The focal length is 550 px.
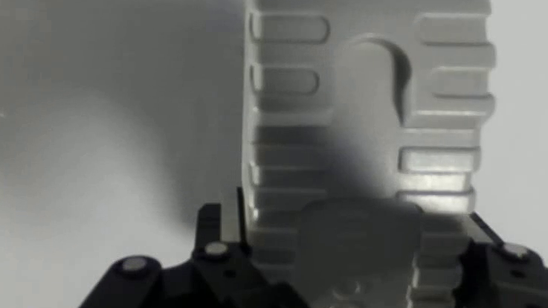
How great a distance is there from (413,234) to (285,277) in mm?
33

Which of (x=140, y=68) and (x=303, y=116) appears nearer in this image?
(x=303, y=116)

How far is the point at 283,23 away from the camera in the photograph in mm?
120

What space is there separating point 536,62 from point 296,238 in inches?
7.59

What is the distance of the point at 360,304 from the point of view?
0.140m

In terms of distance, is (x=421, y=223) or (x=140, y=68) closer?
(x=421, y=223)

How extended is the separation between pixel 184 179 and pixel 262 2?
6.39 inches

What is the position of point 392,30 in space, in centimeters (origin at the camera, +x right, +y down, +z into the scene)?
(2.6, -2.7, 12.1)

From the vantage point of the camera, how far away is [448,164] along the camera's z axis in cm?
13.0

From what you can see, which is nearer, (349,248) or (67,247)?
(349,248)

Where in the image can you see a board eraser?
[369, 74]

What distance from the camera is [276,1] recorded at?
0.391 feet

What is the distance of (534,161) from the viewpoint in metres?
0.269

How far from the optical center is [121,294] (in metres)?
0.105

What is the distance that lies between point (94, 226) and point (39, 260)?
0.033 meters

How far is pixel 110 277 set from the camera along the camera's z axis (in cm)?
11.1

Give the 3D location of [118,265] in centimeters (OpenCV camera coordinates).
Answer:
(-3.3, 2.4, 11.4)

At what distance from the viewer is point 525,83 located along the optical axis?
26.8 cm
